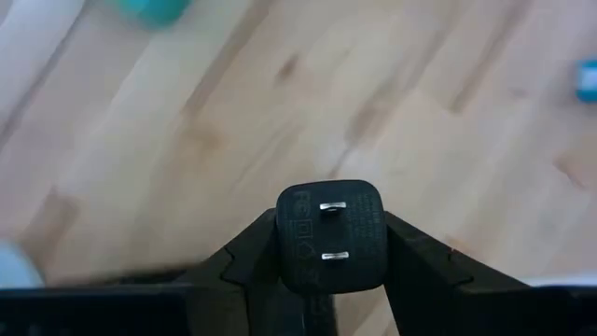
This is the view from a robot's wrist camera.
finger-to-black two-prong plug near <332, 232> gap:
0.026 meters
